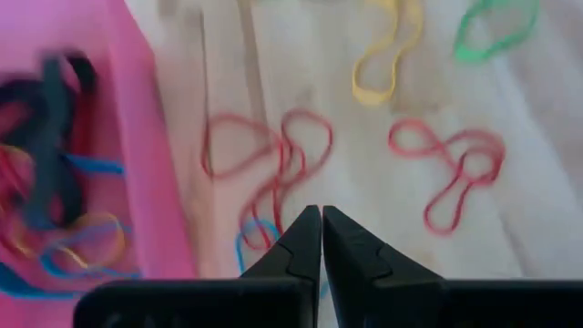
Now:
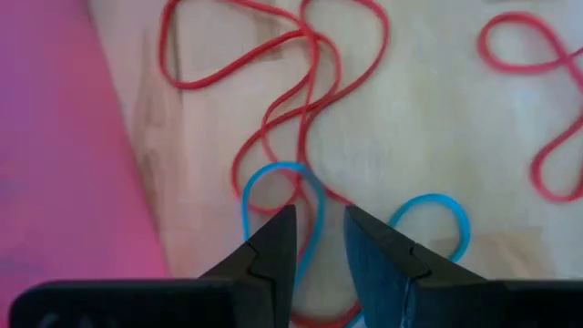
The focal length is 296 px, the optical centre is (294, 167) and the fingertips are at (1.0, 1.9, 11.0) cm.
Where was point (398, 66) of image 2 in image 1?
[340, 156]
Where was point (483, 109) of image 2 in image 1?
[392, 180]
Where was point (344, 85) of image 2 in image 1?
[307, 170]
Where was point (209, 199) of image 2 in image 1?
[227, 242]
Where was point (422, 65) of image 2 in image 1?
[354, 154]
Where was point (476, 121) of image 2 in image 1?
[388, 187]
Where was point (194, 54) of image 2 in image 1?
[221, 156]
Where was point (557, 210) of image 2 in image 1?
[442, 240]
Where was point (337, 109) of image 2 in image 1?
[302, 187]
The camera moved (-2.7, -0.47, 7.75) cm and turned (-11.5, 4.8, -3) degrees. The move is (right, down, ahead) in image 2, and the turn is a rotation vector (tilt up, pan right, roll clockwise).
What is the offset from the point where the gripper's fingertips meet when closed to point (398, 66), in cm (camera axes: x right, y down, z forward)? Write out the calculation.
Match in image 1: (340, 156)
Lens distortion: small
With the camera's turn undone = (340, 156) rotated by (11.5, -4.8, 3) degrees = (318, 97)
Disparity in x = 318 - 398 = -80 px
Pixels from centre = 318 - 294 = 24 px
Depth = (focal length · move right - pixels from centre · move ahead) / disparity = (296 · (-2.7) - 24 · 7.75) / (-80) = (-799.2 - 186) / (-80) = -985.2 / (-80) = 12.3 cm
Right of the camera = (x - centre x) · depth / focal length = (398 - 294) · 12.3 / 296 = 4.3 cm
Down from the camera = (y - centre y) · depth / focal length = (66 - 167) · 12.3 / 296 = -4.2 cm
From the fingertips = (right, down, depth) - fingertips = (4.3, -4.2, 12.3) - (1.0, 1.9, 11.0) = (3.3, -6.1, 1.3) cm
Between the fingers? no
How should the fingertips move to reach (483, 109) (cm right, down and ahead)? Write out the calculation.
Match in image 1: (392, 180)
Lens distortion: small
With the camera's turn undone = (392, 180) rotated by (11.5, -4.8, 3) degrees = (367, 125)
Disparity in x = 367 - 483 = -116 px
Pixels from centre = 367 - 294 = 73 px
Depth = (focal length · move right - pixels from centre · move ahead) / disparity = (296 · (-2.7) - 73 · 7.75) / (-116) = (-799.2 - 565.75) / (-116) = -1364.95 / (-116) = 11.8 cm
Right of the camera = (x - centre x) · depth / focal length = (483 - 294) · 11.8 / 296 = 7.5 cm
Down from the camera = (y - centre y) · depth / focal length = (109 - 167) · 11.8 / 296 = -2.3 cm
From the fingertips = (right, down, depth) - fingertips = (7.5, -2.3, 11.8) - (1.0, 1.9, 11.0) = (6.5, -4.2, 0.8) cm
Between the fingers? no
